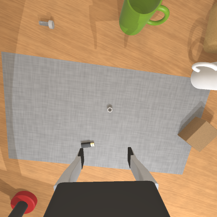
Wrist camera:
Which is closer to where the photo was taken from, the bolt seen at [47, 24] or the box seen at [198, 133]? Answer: the bolt
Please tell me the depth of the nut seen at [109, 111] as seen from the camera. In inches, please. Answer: 14.7 in
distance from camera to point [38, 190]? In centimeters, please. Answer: 44.1 cm
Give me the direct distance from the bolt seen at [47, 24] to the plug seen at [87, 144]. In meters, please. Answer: 0.370 m
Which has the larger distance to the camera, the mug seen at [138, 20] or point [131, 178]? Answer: point [131, 178]
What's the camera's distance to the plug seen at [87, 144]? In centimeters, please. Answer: 39.5 cm
